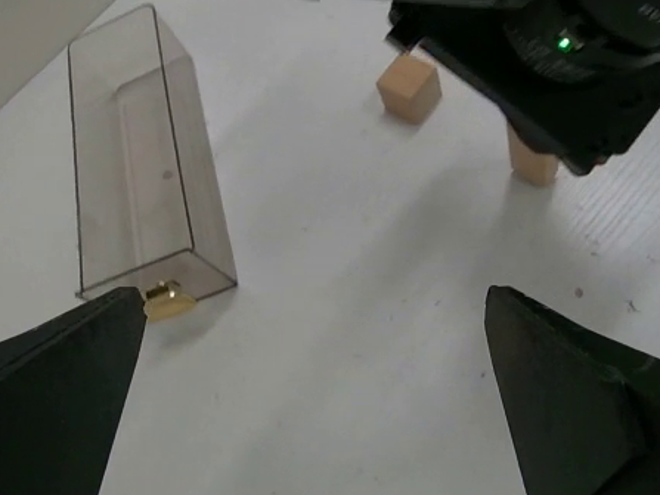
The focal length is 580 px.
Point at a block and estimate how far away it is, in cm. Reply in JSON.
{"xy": [411, 90], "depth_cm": 37.4}
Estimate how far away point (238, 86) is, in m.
0.461
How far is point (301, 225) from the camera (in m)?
0.394
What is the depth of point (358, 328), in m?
0.353
